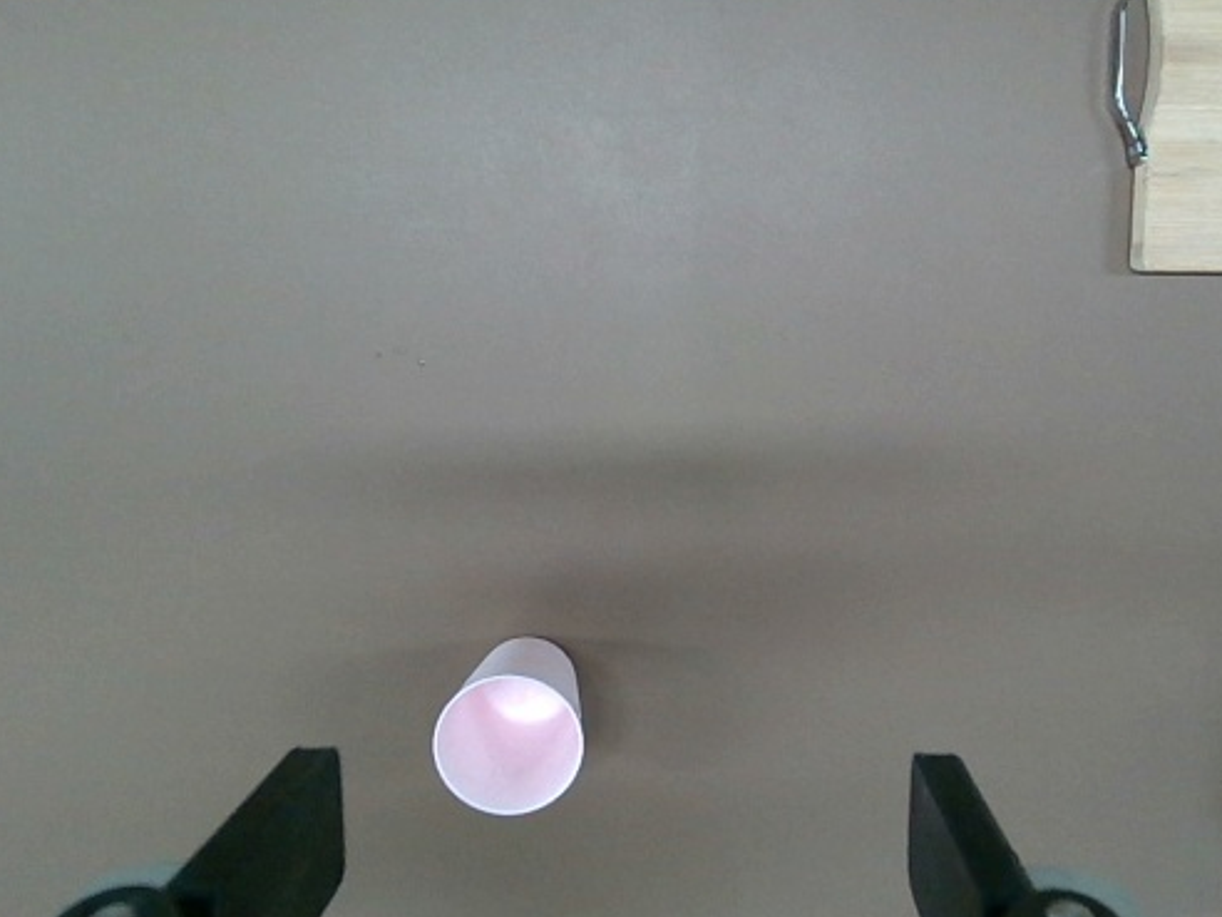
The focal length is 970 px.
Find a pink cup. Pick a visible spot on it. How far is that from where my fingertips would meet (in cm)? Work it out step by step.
Where the fingertips would meet: at (630, 775), depth ≈ 16.4 cm
Pink cup: at (510, 734), depth ≈ 55.8 cm
Forward = object depth − fingertip depth = 55.8 − 16.4 = 39.4 cm
Right of the fingertips ≈ -9.4 cm
Down from the fingertips ≈ 12.5 cm
Distance = √(forward² + right² + down²) = √(39.4² + (-9.4)² + 12.5²) = 42.4 cm
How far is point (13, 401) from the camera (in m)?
0.536
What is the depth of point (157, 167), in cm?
52.2
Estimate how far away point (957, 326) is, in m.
0.554
